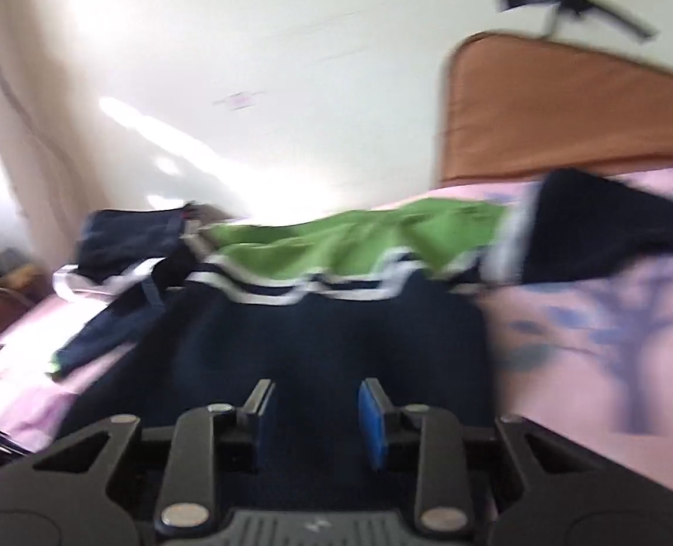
Operator: Guess how far the brown headboard located at (577, 114) is from the lens.
Robot: 0.380 metres.
Operator: Give the 3D distance separating the brown headboard located at (577, 114) and the point at (124, 449).
Robot: 0.468 metres.
Operator: Which one's nearer, the point at (96, 40) or the point at (495, 297)?
Robot: The point at (495, 297).
Operator: Taking 0.2 metres as the threshold, is the point at (639, 16) beyond it from the camera? Write 1 for yes and 0 for no.
Robot: 1
Operator: Please compute the straight-line distance between the point at (96, 40) and the point at (647, 268).
Robot: 0.773 metres.
Operator: From the camera, how far is the point at (46, 276)?
Robot: 0.747 metres.
Operator: Can you tell how far the point at (124, 449) is from the camera?
Robot: 0.069 metres.
Operator: Compare the depth of the point at (647, 268) and the point at (129, 213). Which is farther?
Robot: The point at (129, 213).
